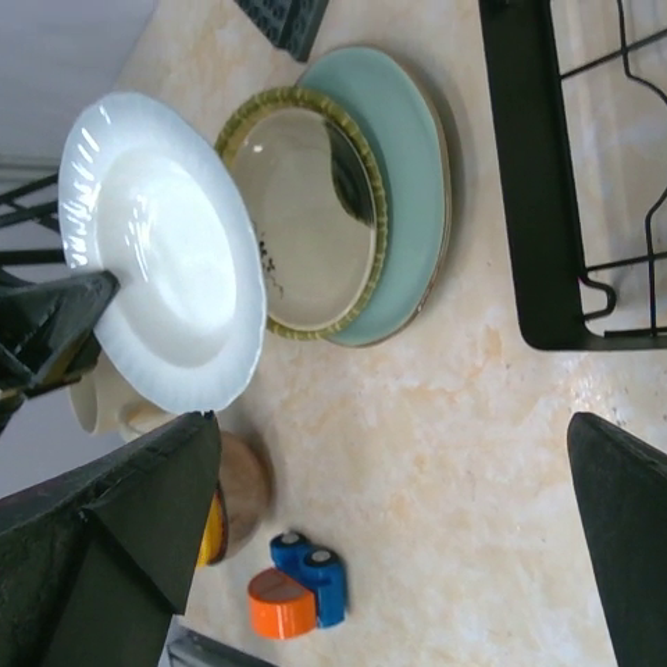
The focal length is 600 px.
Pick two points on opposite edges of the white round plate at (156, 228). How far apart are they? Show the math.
Physical span ≈ 17.5 cm
Edges: (102, 98), (223, 406)
Span in the image = sqrt((223 - 102)^2 + (406 - 98)^2) = 331 px
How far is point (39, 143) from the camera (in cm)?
83.5
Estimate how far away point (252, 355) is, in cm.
30.8
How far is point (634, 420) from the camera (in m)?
0.302
